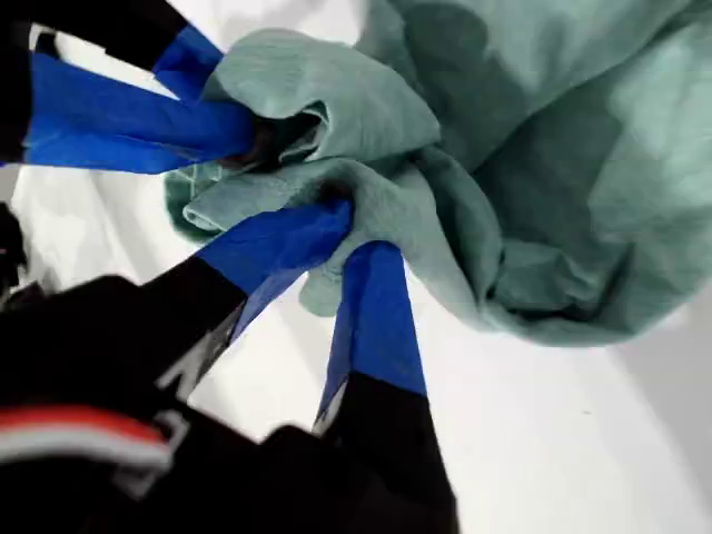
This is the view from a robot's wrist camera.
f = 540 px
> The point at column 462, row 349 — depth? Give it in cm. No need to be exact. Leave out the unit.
29
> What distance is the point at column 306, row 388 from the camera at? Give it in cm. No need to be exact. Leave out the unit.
39
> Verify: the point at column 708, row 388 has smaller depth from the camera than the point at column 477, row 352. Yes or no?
Yes.
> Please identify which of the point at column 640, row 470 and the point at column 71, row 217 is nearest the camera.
point at column 640, row 470
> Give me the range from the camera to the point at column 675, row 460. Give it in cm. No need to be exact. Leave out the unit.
23
